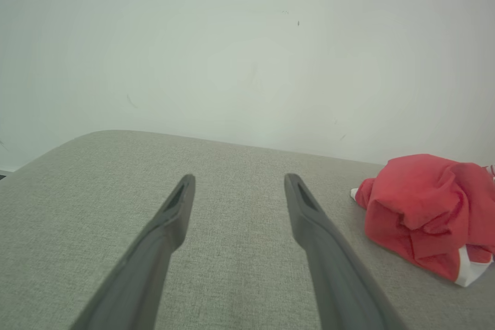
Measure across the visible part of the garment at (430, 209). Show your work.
Real span ≈ 14.8 cm
Edges: (399, 158), (474, 280)
Span in the image = sqrt((474 - 399)^2 + (280 - 158)^2) = 143 px
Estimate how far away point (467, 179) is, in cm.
20.3
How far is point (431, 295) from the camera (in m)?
0.203
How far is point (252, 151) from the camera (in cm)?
42.7
